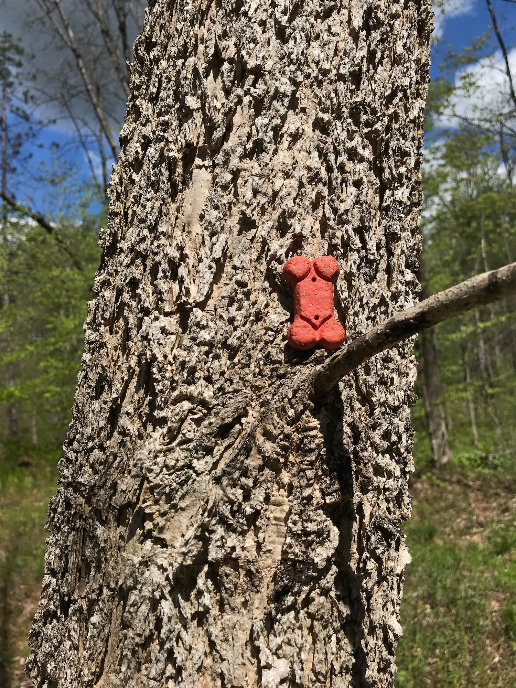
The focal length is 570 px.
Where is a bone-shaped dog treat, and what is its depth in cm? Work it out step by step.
Pixel: (313, 302)
Edges: (309, 260), (316, 343)
Size in pixels = sqrt((316 - 309)**2 + (343 - 260)**2) = 83 px
Real size ~ 4.0 cm
Depth = focal length * real size / size in pixels = 570 * 4.0 / 83 = 27.5 cm
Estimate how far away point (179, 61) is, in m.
0.289
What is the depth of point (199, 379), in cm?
27.2
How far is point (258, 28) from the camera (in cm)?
28.2
